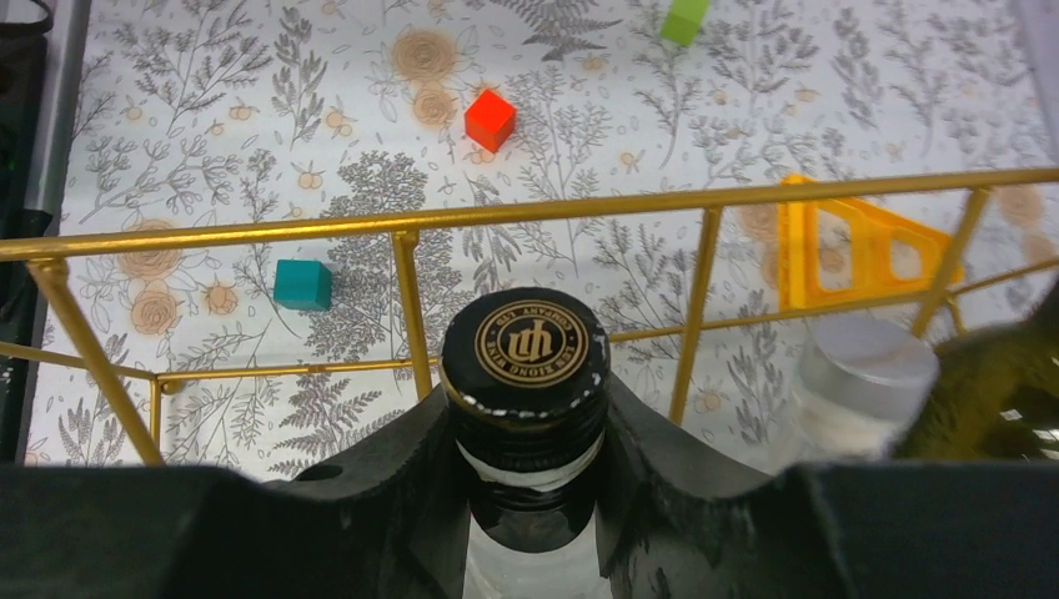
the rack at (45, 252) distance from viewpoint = 13 cm
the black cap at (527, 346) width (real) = 3 cm
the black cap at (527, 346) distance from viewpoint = 10 cm
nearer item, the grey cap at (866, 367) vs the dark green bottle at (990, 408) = The grey cap
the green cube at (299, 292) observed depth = 31 cm
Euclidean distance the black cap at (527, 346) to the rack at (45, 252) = 12 cm
